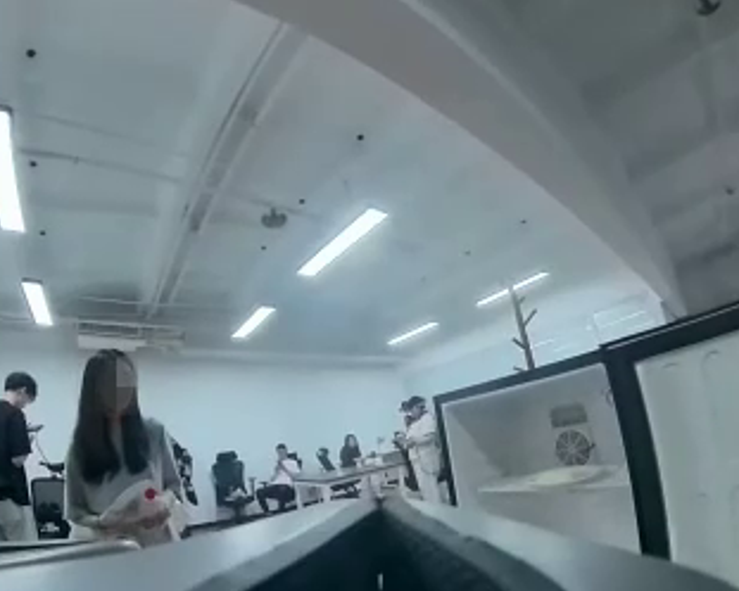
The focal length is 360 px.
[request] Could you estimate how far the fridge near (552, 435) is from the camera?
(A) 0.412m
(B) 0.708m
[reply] B
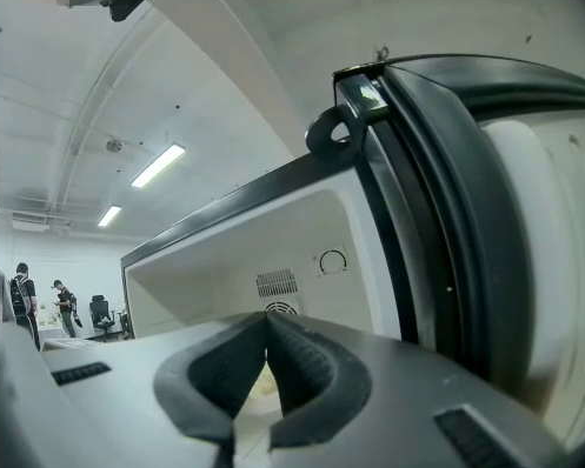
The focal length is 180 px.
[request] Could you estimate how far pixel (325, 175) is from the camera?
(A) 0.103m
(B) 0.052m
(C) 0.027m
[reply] A
